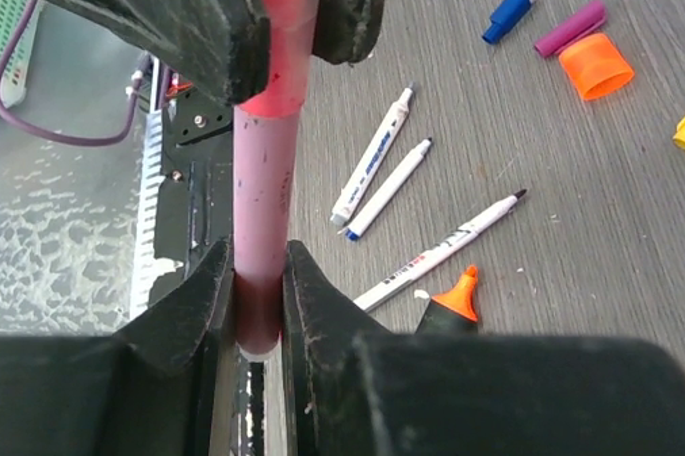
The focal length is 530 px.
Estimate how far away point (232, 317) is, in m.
0.11
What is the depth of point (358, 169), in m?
0.36
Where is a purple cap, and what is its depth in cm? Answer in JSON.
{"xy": [589, 18], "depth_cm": 30.7}
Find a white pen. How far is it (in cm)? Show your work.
Position in the image: (354, 190)
Endpoints: (334, 224), (415, 84)
Size in the image = sqrt((415 - 334)**2 + (224 - 84)**2) = 162 px
Physical size ~ 11.3 cm
Distance = focal length * physical size / size in the image = 530 * 11.3 / 162 = 37.0 cm
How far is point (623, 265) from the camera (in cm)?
26.4
